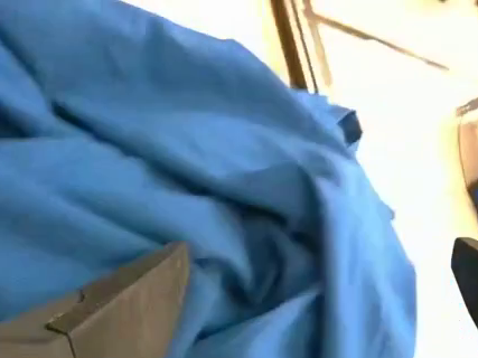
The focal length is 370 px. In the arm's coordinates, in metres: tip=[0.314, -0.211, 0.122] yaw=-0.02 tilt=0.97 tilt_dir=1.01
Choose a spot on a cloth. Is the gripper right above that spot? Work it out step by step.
Cloth: at (132, 142)
Where the gripper would land: (254, 284)
Gap right in the image ≈ -0.051 m
Gap up in the image ≈ 0.054 m
Image right, in the arm's axes = (cos(yaw), sin(yaw)) = (cos(-0.02), sin(-0.02)) = (1.000, -0.020)
Image up, in the arm's axes = (-sin(yaw), cos(yaw)) = (0.020, 1.000)
Move = gap right · image right + gap up · image up = -0.051 · (1.000, -0.020) + 0.054 · (0.020, 1.000) = (-0.050, 0.055) m
Target = tip + move = (0.314, -0.211) + (-0.050, 0.055) = (0.264, -0.156) m
Distance to move = √((-0.050)² + 0.055²) = 0.074 m
Lined up (within 0.02 m)? 0.074 ≥ 0.02, so no
